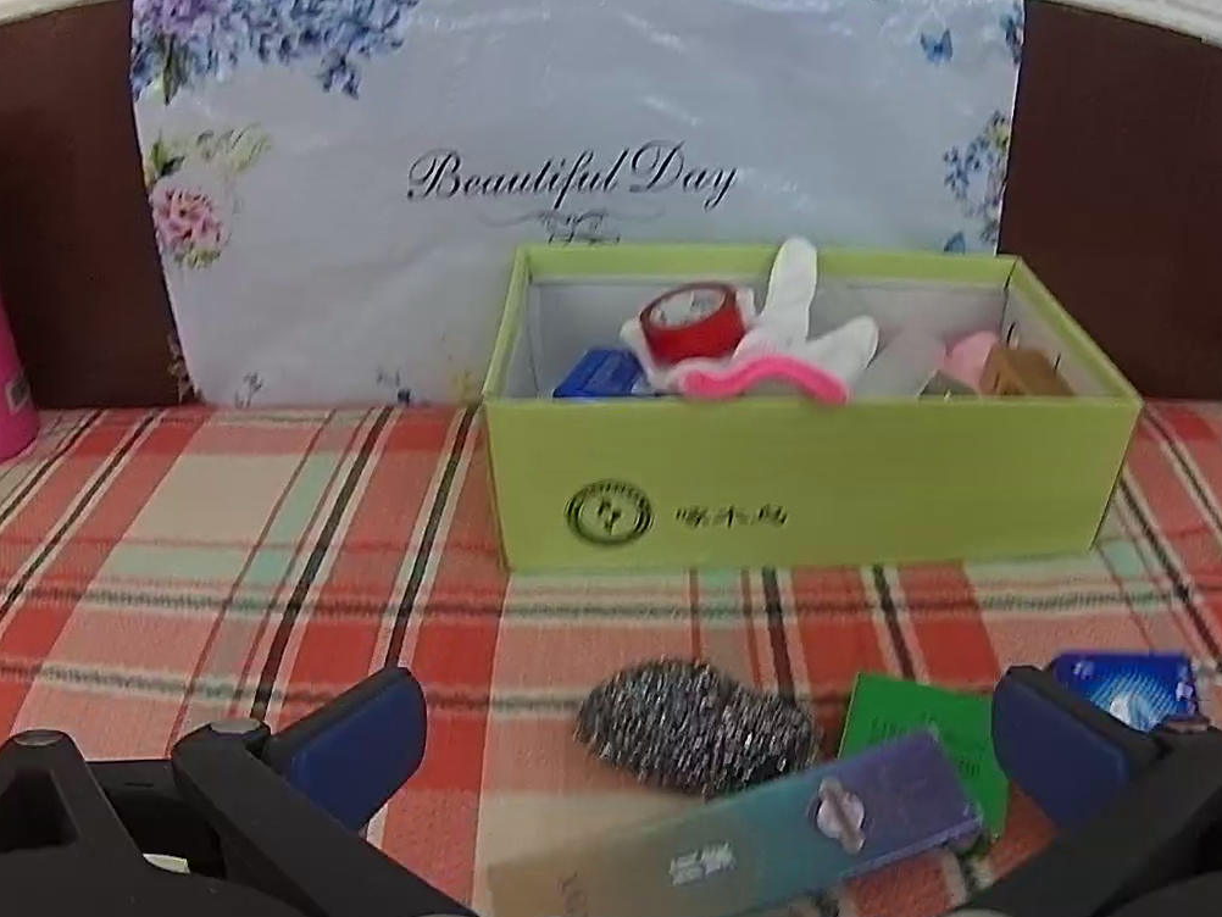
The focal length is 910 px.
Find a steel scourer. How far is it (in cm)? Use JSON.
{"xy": [694, 722], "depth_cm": 28.5}
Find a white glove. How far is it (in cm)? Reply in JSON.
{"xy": [793, 324], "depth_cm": 43.1}
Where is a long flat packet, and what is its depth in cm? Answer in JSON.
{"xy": [740, 848], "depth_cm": 25.0}
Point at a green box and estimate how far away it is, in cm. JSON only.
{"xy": [806, 471], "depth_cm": 37.0}
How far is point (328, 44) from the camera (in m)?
0.41
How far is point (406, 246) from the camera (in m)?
0.47
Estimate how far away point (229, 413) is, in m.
0.49
